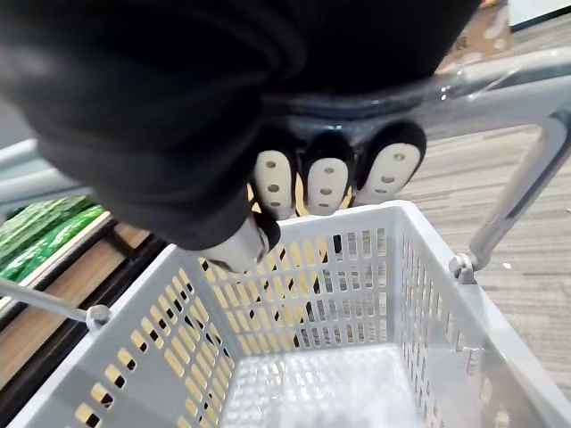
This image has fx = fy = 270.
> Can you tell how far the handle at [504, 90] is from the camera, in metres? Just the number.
0.059
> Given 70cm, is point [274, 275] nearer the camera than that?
yes
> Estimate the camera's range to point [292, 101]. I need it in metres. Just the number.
0.069
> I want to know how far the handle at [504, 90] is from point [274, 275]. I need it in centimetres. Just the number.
28.1
